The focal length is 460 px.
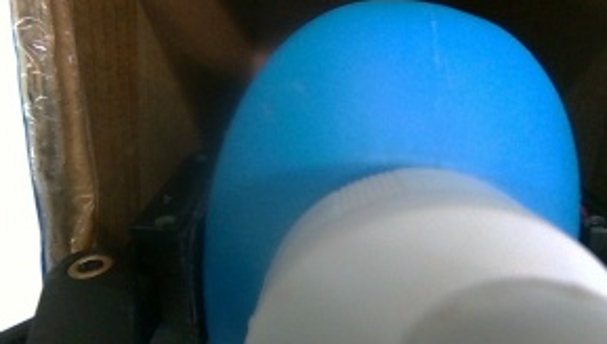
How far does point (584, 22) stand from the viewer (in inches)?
4.05

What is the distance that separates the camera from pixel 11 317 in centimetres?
28.7

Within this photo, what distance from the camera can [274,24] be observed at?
21.6cm

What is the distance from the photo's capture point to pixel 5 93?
0.804 ft

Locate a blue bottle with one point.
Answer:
(395, 135)

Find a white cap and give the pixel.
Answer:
(458,326)

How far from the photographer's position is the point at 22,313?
0.286 meters

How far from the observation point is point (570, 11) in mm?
108

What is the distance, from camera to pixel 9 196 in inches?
10.37
